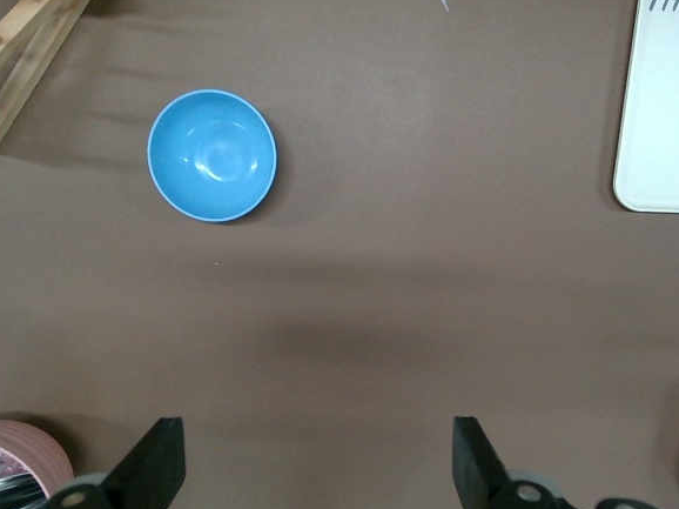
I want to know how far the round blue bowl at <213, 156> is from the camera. 51.3 cm.
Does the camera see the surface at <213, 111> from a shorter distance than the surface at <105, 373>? Yep.
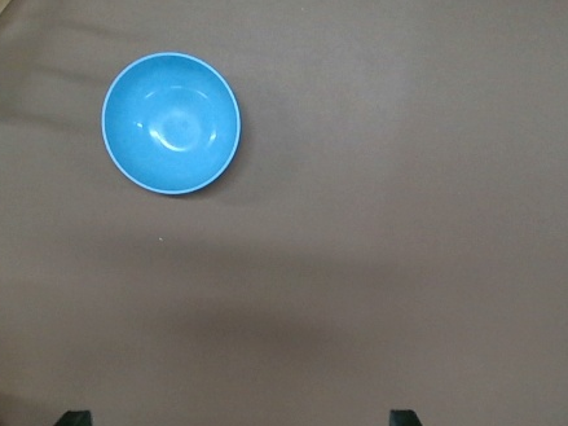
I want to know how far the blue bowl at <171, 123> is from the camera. 52.5 cm.
